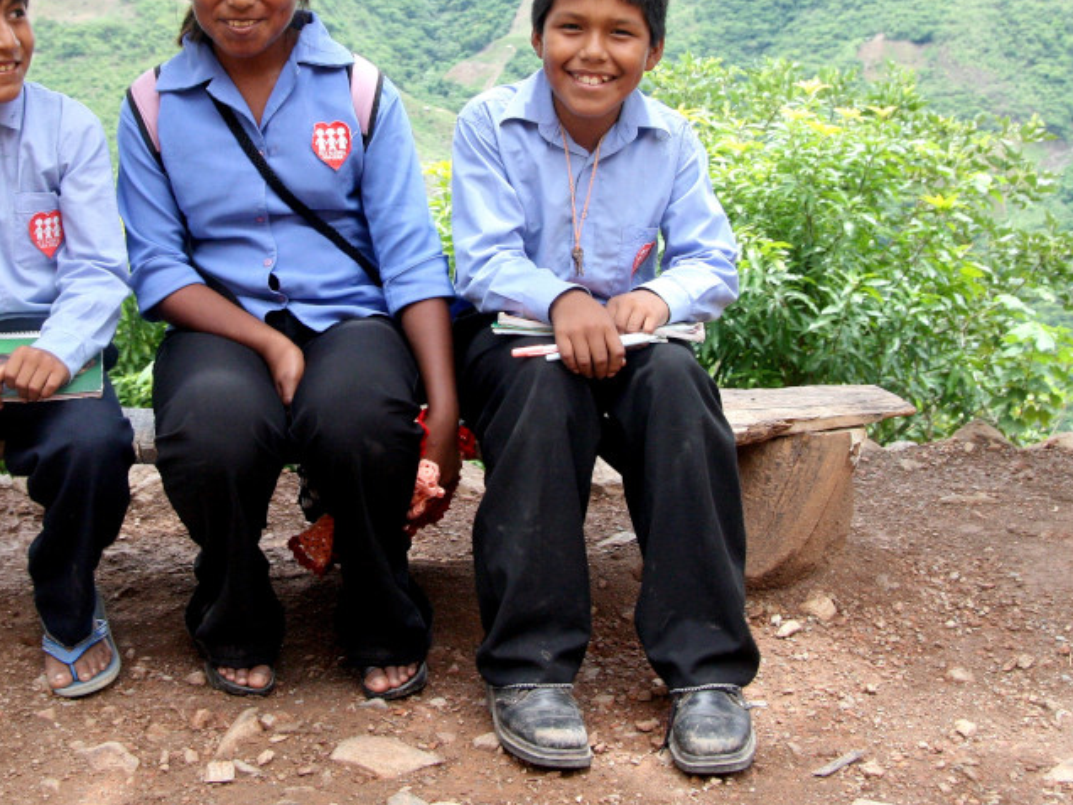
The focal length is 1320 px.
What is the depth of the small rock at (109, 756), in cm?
218.0
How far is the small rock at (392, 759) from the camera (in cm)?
216.2
